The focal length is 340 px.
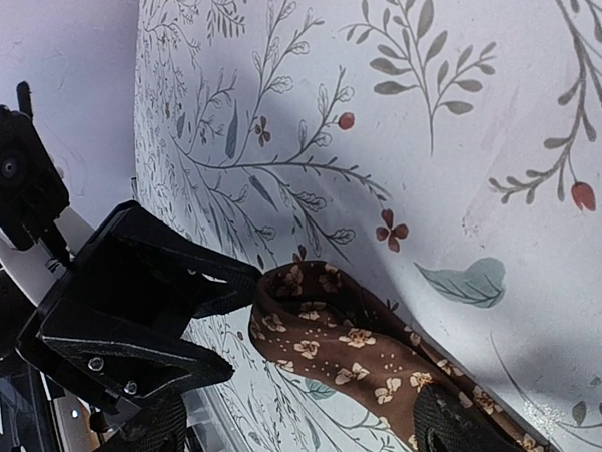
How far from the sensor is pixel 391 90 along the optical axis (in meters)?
0.090

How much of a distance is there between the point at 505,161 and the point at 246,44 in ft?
0.443

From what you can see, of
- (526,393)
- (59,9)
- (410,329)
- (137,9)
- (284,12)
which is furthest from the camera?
(137,9)

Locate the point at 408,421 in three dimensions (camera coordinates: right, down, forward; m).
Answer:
(0.036, 0.065, 0.098)

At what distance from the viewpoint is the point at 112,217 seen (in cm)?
16.5

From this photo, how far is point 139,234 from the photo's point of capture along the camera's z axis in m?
0.138

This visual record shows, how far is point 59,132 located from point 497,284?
65.5 centimetres

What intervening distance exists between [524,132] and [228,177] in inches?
6.51

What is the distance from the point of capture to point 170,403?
0.082 meters

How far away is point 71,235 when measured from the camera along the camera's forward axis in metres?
0.147

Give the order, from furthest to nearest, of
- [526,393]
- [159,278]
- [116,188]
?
[116,188], [159,278], [526,393]

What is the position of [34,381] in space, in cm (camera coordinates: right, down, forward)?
(-401.9, 234.4, 369.3)

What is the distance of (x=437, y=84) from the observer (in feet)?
0.255

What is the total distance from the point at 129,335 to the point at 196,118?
6.78 inches

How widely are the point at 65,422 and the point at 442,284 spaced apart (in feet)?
19.144

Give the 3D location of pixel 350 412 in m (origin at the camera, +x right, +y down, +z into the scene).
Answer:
(0.022, 0.084, 0.138)

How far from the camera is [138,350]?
0.101 metres

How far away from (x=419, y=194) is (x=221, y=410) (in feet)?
1.241

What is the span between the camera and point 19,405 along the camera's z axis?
3.011 m

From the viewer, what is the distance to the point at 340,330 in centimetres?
10.3

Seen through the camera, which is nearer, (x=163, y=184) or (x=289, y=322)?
(x=289, y=322)

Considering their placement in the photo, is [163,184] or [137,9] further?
[137,9]

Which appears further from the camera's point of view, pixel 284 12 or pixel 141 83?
pixel 141 83
